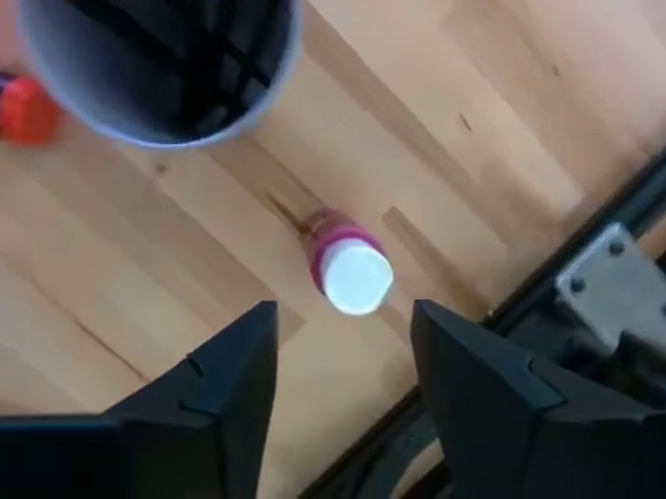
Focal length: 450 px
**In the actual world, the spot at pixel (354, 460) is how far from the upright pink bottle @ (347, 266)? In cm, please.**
17.5 centimetres

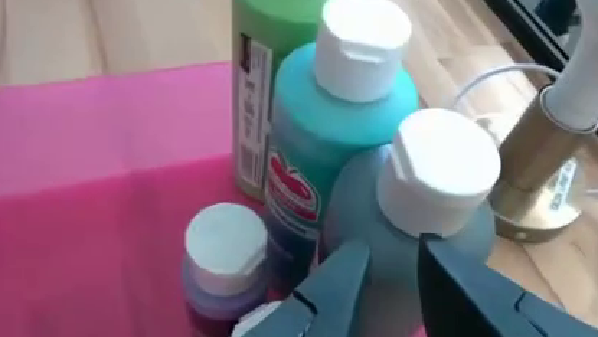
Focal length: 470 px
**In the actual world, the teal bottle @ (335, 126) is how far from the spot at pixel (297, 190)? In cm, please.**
3.5 centimetres

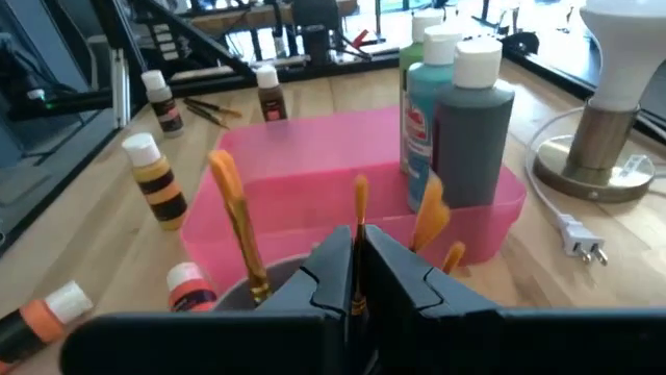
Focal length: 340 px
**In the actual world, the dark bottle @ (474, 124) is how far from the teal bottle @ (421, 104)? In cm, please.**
5.8 centimetres

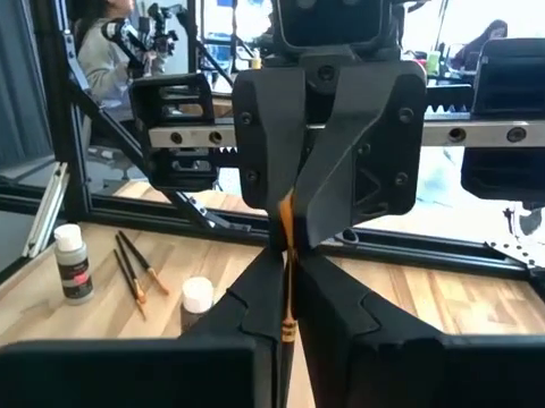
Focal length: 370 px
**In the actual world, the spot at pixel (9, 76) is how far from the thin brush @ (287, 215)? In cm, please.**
331.8 centimetres

